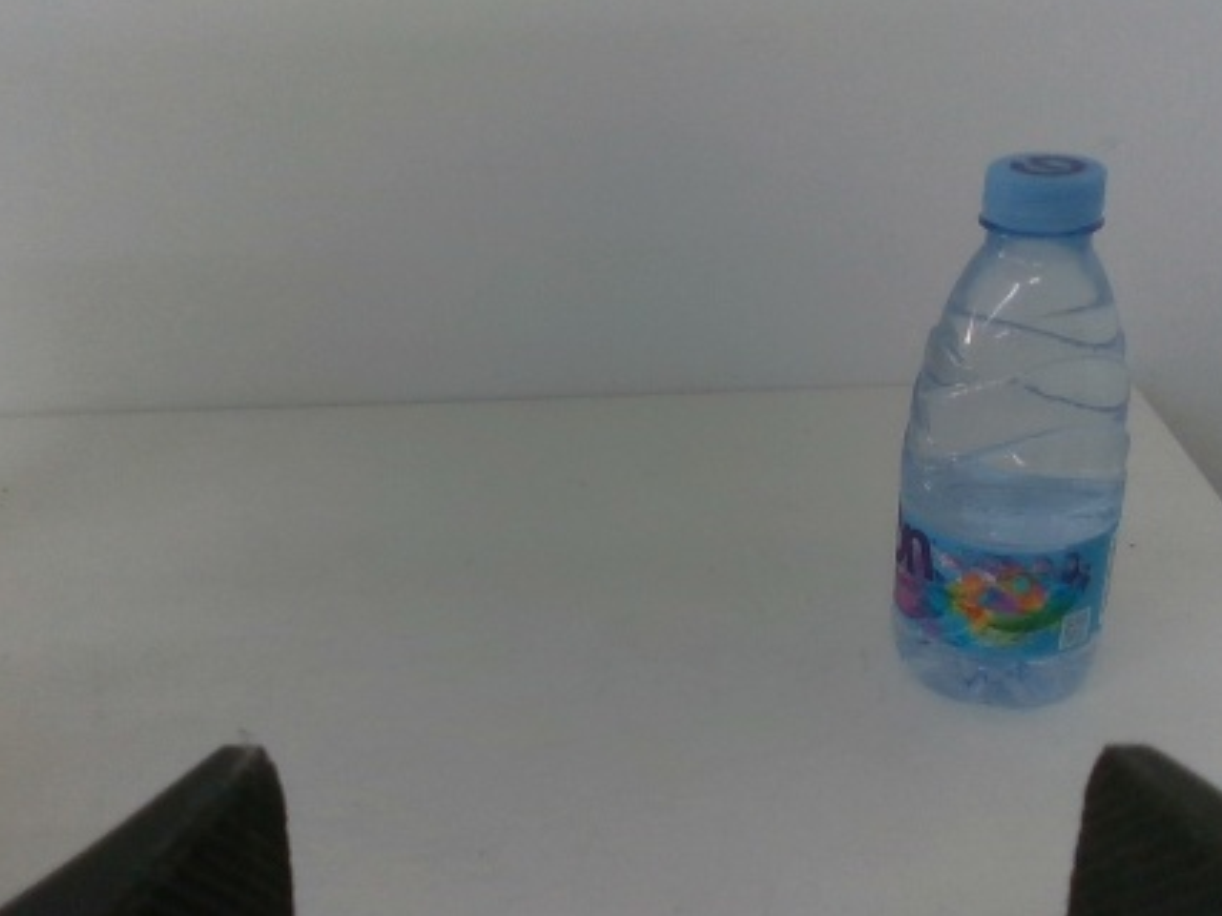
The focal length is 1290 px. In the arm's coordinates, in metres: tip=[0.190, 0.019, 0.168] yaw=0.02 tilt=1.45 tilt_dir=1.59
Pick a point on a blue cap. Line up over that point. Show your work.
Blue cap: pixel (1043, 193)
Spot straight below the gripper: below the image
Gap right in the image ≈ 0.103 m
Gap up in the image ≈ 0.241 m
Image right, in the arm's axes = (cos(yaw), sin(yaw)) = (cos(0.02), sin(0.02)) = (1.000, 0.020)
Image up, in the arm's axes = (-sin(yaw), cos(yaw)) = (-0.020, 1.000)
Move = gap right · image right + gap up · image up = 0.103 · (1.000, 0.020) + 0.241 · (-0.020, 1.000) = (0.098, 0.243) m
New position = tip + move = (0.190, 0.019) + (0.098, 0.243) = (0.288, 0.262) m
Distance to move = √(0.098² + 0.243²) = 0.262 m
Lined up already (within 0.02 m)? 0.262 ≥ 0.02, so no
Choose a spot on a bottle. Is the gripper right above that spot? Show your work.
Bottle: pixel (1017, 430)
Spot straight below the gripper: below the image
Gap right in the image ≈ 0.104 m
Gap up in the image ≈ 0.240 m
Image right, in the arm's axes = (cos(yaw), sin(yaw)) = (cos(0.02), sin(0.02)) = (1.000, 0.020)
Image up, in the arm's axes = (-sin(yaw), cos(yaw)) = (-0.020, 1.000)
Move = gap right · image right + gap up · image up = 0.104 · (1.000, 0.020) + 0.240 · (-0.020, 1.000) = (0.099, 0.242) m
New position = tip + move = (0.190, 0.019) + (0.099, 0.242) = (0.289, 0.261) m
Distance to move = √(0.099² + 0.242²) = 0.261 m
Lined up (within 0.02 m)? 0.261 ≥ 0.02, so no
